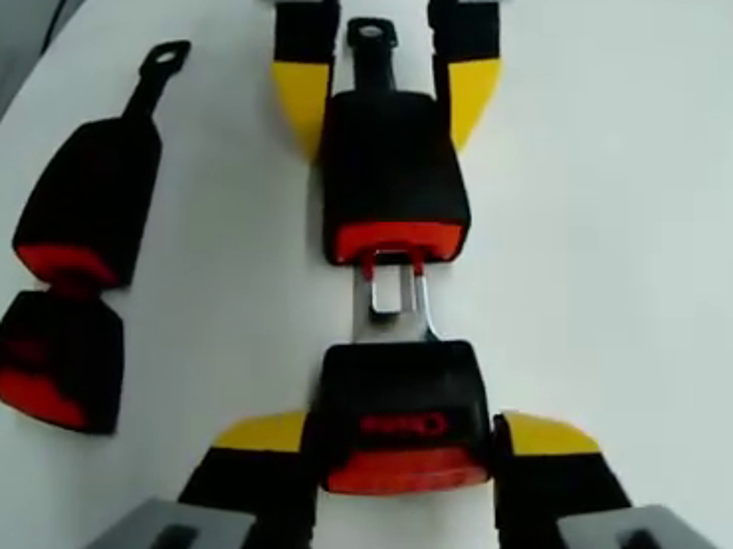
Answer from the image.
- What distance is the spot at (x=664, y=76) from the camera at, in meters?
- Roughly 0.233 m.
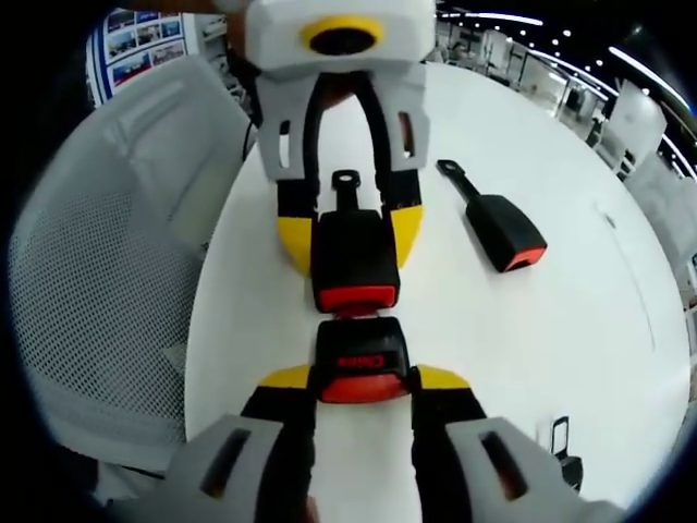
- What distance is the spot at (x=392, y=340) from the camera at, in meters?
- Roughly 0.117 m.
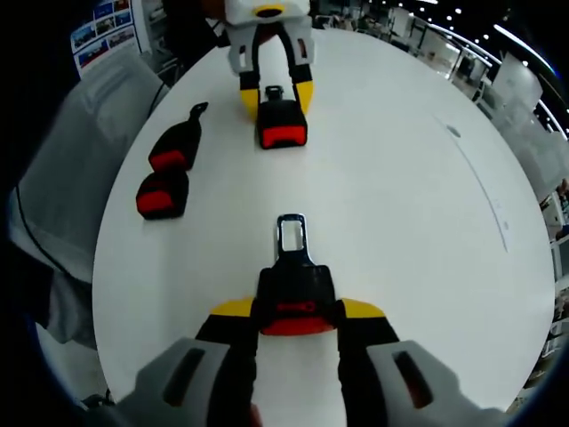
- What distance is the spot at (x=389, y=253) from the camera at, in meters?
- Roughly 0.146 m.
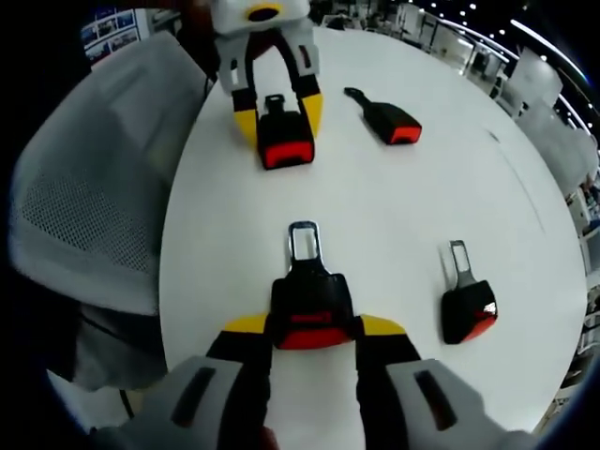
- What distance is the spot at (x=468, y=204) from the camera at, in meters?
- Roughly 0.175 m.
